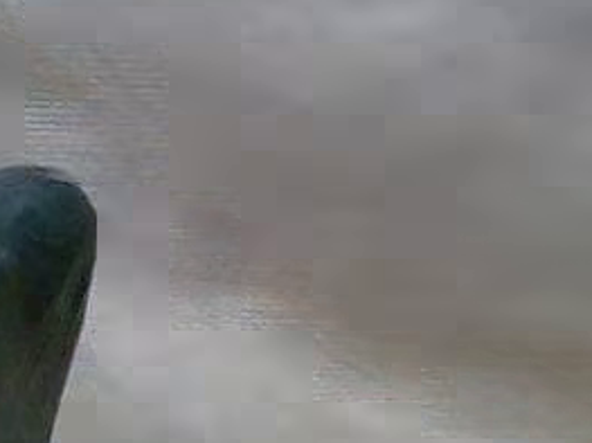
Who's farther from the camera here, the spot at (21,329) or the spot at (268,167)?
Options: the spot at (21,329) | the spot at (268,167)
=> the spot at (268,167)
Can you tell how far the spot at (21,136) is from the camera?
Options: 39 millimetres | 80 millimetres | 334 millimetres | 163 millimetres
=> 163 millimetres
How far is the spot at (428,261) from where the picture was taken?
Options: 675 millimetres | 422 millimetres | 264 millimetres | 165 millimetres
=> 165 millimetres
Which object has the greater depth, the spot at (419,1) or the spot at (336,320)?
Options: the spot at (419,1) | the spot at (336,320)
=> the spot at (336,320)
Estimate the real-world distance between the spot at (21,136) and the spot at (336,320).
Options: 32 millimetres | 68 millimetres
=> 68 millimetres
